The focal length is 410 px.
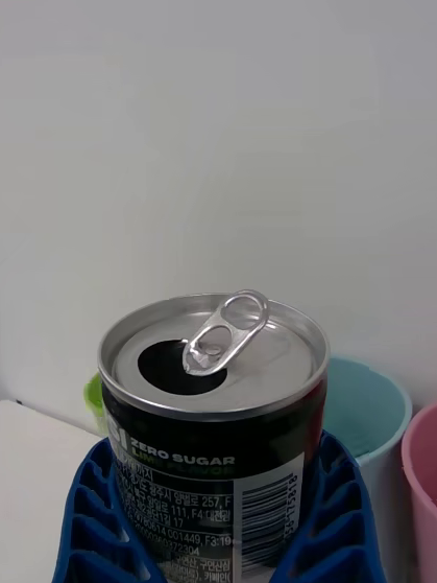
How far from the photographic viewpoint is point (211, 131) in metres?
0.384

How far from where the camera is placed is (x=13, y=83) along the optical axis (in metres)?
0.511

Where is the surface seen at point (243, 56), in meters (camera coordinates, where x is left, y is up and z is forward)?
(-0.021, 0.193, 0.341)

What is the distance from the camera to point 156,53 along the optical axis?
385mm

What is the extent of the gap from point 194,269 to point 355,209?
0.188 m

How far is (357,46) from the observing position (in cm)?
29.0

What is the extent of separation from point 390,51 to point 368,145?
0.200 feet

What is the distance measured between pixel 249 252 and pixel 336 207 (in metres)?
0.097

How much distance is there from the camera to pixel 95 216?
0.521 meters

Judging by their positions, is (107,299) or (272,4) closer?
(272,4)

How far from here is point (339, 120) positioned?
316 mm

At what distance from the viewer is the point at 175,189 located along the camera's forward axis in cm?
43.2

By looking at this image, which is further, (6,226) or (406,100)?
(6,226)

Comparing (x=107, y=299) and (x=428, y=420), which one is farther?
(x=107, y=299)

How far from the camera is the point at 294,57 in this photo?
0.318m

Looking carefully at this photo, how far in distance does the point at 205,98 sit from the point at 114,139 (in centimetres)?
13.1

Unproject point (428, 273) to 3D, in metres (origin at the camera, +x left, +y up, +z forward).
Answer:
(-0.159, 0.014, 0.312)

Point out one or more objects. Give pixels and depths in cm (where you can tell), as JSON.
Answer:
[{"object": "can", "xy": [217, 436]}, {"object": "light blue bin", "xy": [364, 426], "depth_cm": 35.7}]
